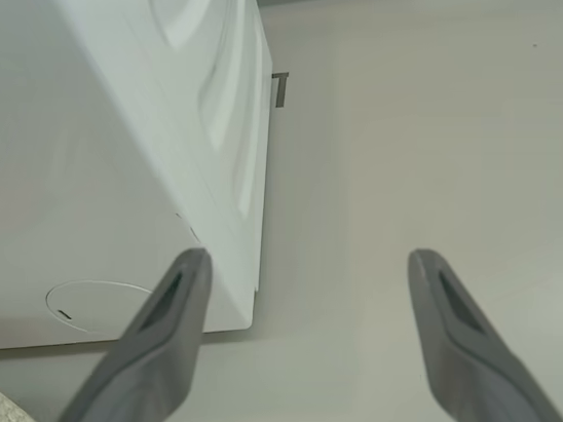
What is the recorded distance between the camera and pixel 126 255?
1.190ft

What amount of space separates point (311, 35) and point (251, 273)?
0.48m

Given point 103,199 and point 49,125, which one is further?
point 103,199

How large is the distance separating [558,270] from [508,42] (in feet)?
1.24

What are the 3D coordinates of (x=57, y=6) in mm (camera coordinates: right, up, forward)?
(-99, 89, 226)

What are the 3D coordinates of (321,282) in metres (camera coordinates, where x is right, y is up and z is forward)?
(0.038, -0.073, 0.512)

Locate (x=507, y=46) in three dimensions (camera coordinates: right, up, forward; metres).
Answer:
(0.307, 0.226, 0.706)

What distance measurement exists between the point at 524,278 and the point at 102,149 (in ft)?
1.29

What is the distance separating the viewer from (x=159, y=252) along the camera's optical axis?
35.9cm

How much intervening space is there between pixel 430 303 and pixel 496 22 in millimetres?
767

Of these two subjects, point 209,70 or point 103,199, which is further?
point 209,70

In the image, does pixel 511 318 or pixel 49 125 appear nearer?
pixel 49 125

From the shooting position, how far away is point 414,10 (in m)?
0.81

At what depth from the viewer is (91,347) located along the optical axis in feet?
1.63

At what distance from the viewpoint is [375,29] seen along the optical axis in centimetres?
79.5

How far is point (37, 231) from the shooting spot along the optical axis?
34.1cm

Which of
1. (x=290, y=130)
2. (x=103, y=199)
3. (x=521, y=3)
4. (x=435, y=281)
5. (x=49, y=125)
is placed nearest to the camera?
(x=435, y=281)

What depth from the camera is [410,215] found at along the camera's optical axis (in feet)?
1.80

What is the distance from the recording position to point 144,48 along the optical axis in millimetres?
306

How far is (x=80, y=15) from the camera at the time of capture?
23.7 cm

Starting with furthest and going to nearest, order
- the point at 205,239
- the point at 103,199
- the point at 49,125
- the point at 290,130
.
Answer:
the point at 290,130 > the point at 205,239 > the point at 103,199 > the point at 49,125

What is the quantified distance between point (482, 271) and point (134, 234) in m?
0.33

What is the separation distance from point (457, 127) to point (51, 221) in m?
0.48
